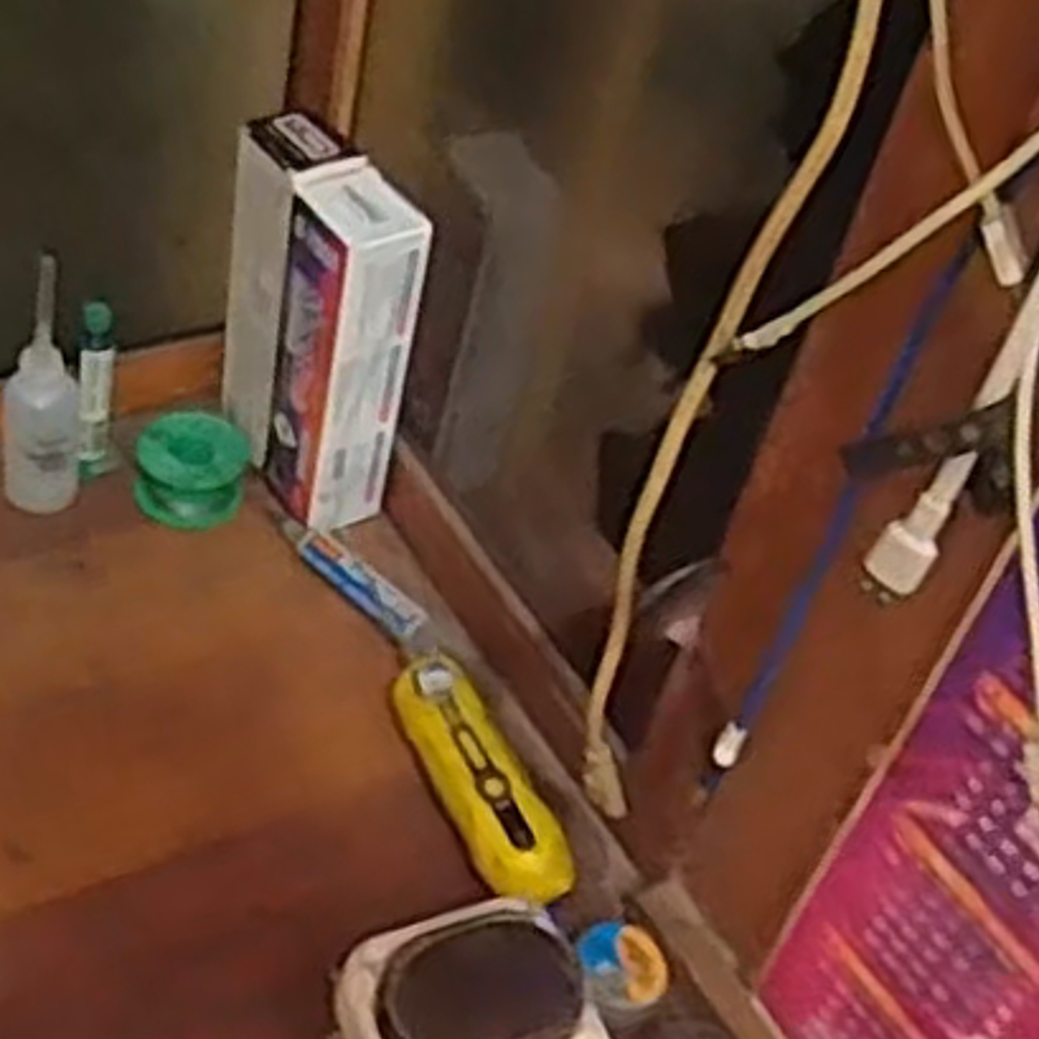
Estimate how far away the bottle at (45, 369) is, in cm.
75.1
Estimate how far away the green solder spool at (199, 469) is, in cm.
79.6
